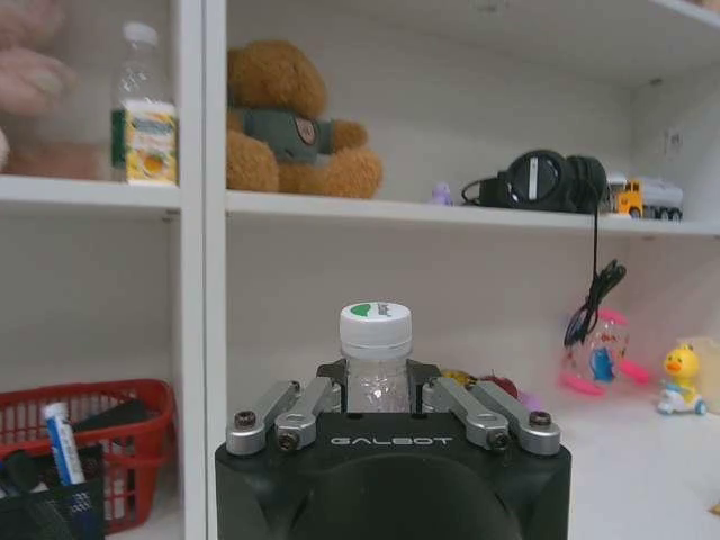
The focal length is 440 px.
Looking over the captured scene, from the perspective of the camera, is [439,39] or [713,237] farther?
[713,237]

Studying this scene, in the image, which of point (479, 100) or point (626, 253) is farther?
point (626, 253)

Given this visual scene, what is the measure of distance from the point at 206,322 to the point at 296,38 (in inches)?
18.93

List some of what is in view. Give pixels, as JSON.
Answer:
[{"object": "clear water bottle", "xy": [376, 354]}]

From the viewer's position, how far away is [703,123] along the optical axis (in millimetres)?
885

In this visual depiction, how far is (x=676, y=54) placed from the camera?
83.0cm

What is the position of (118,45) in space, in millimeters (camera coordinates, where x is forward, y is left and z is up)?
(558, 302, 294)

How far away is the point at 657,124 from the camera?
0.962m

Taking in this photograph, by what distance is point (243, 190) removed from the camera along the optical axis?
44.0 centimetres

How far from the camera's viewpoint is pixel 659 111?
37.79 inches

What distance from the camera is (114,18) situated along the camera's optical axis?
0.555 meters

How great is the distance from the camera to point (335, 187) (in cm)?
49.6

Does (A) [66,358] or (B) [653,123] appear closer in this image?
(A) [66,358]

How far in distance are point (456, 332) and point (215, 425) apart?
20.60 inches

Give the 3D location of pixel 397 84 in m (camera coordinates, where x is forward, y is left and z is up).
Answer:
(0.743, -0.073, 0.321)

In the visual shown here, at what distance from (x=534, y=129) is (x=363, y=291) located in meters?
0.498

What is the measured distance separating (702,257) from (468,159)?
1.765 ft

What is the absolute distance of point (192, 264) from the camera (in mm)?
393
